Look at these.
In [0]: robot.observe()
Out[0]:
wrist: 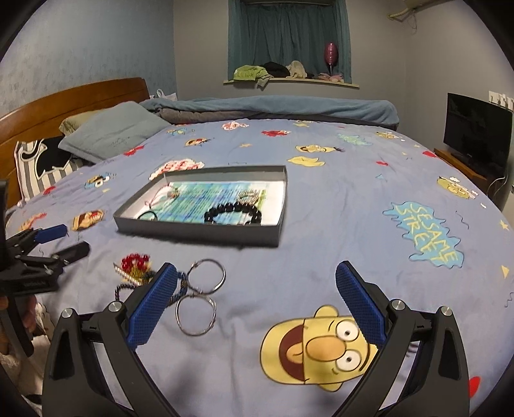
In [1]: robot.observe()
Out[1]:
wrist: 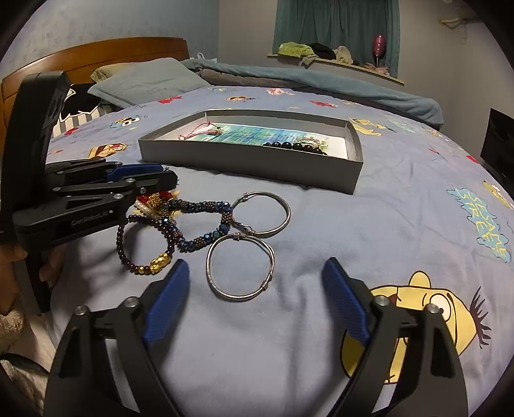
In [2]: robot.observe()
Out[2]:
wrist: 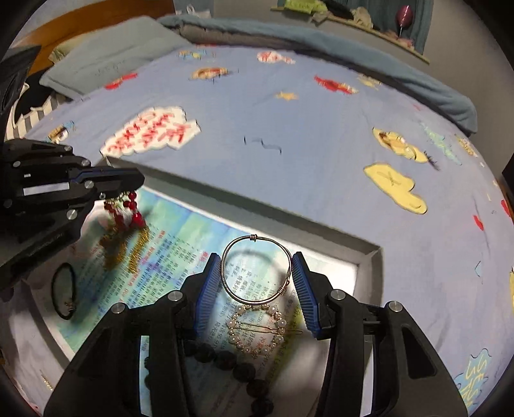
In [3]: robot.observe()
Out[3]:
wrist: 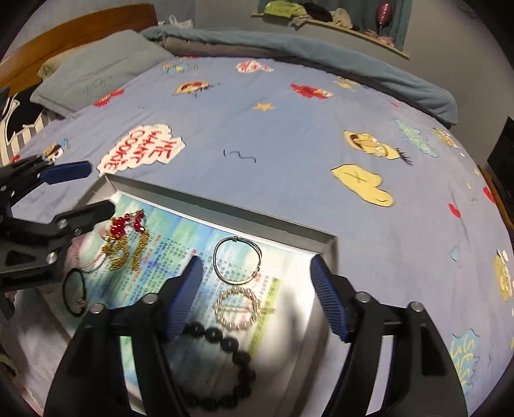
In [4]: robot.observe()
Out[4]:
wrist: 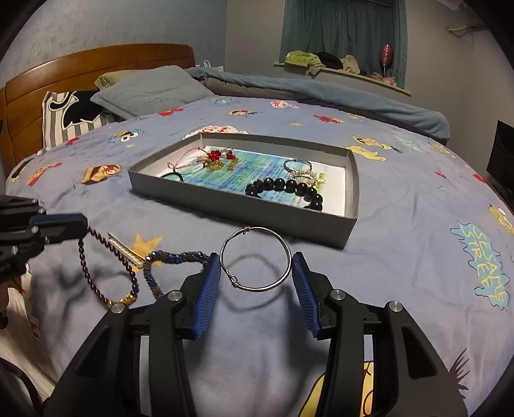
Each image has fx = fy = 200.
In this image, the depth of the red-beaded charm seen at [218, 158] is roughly 32.9 cm.
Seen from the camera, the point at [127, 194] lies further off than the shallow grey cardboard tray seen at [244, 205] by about 6.5 cm.
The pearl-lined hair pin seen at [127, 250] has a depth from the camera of 16.3 cm.
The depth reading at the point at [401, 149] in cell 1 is 30.7 cm.
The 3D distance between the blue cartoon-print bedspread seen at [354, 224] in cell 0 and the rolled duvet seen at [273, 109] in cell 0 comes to 107.3 cm.
